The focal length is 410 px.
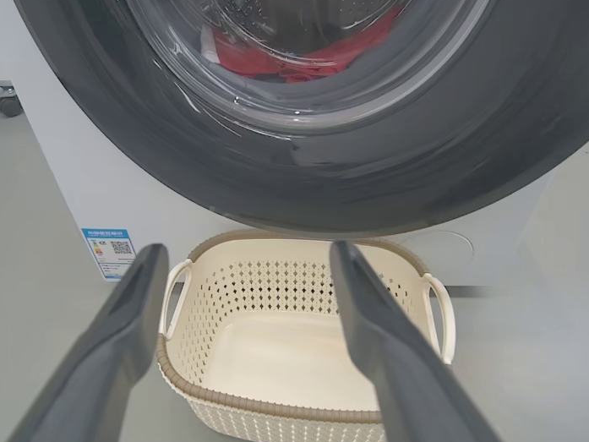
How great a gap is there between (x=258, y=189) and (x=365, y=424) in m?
0.230

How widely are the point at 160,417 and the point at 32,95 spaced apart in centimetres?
40.2

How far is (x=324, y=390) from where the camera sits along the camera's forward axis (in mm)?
512

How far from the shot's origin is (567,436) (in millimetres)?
486

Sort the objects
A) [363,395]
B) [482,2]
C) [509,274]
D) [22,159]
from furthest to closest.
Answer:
[22,159] → [509,274] → [363,395] → [482,2]

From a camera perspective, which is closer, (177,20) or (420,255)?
(177,20)

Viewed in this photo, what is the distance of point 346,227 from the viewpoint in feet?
1.278

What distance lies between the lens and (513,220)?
52.3 centimetres

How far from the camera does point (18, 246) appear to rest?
69.5cm

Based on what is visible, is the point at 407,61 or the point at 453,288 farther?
the point at 453,288

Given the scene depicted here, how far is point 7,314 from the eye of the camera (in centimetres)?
58.7

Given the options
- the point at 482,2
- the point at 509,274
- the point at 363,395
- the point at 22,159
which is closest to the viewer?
the point at 482,2

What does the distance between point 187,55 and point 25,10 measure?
150mm

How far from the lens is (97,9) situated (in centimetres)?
34.2

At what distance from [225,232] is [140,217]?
11.6cm

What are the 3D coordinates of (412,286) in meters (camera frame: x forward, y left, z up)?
(0.491, -0.133, -0.074)

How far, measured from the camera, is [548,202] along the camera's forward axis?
0.783 m

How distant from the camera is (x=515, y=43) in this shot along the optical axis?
35.1cm

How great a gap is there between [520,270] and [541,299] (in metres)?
0.054

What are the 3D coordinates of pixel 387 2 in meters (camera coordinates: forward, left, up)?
(0.394, -0.088, 0.208)

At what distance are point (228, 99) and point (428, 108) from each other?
19.0 centimetres

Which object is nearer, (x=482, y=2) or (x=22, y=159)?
(x=482, y=2)

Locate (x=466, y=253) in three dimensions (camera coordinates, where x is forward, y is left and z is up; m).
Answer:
(0.563, -0.221, -0.042)
